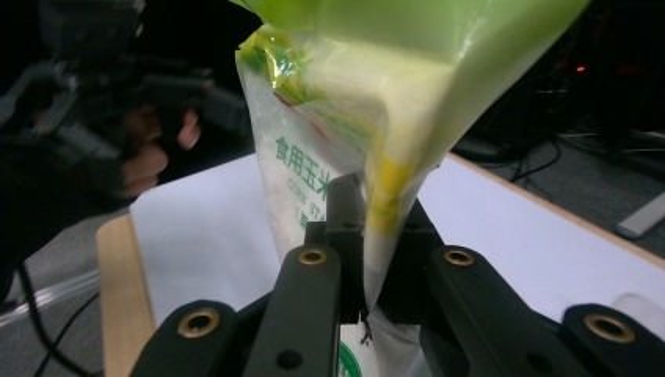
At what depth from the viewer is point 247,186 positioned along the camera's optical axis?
58.1 centimetres

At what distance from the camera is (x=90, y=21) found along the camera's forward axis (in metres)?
0.208

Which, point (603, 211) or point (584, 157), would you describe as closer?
point (603, 211)

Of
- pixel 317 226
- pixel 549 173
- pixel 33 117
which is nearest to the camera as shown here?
pixel 317 226

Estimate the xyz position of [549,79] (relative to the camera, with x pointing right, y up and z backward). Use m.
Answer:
(1.061, 0.529, -1.648)

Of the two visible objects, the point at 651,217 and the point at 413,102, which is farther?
the point at 651,217

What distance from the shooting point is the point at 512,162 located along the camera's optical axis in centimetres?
171.8

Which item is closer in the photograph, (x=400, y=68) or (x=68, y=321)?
(x=400, y=68)

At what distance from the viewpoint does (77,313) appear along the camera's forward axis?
45.66 inches

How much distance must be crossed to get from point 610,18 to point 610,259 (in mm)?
1916

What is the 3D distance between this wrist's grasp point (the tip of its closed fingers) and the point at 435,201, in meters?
0.419

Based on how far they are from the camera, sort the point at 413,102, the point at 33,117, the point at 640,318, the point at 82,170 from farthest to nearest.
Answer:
the point at 640,318
the point at 33,117
the point at 82,170
the point at 413,102

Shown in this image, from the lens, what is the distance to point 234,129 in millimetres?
253

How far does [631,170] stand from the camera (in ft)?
5.190

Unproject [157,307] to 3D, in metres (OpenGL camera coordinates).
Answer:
(-0.203, -0.139, -0.395)

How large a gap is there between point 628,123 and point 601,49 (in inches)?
16.28

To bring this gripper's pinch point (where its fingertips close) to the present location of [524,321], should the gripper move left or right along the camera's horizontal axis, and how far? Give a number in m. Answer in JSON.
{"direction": "right", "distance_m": 0.022}

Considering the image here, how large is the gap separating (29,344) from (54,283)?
0.252 m

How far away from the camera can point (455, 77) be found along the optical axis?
5.8cm

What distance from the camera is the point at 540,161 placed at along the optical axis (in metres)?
1.708

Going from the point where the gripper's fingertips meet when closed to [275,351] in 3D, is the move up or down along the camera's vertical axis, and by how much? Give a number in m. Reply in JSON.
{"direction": "down", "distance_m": 0.017}

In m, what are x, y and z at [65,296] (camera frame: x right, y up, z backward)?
(-0.990, -0.400, -1.255)

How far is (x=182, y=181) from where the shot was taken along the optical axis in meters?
0.610

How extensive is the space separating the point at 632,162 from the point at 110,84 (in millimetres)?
2124

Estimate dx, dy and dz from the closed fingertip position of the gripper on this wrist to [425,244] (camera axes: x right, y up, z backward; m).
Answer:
(0.013, -0.006, 0.033)

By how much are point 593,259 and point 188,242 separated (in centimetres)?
51.4

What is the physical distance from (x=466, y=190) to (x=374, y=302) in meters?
0.481
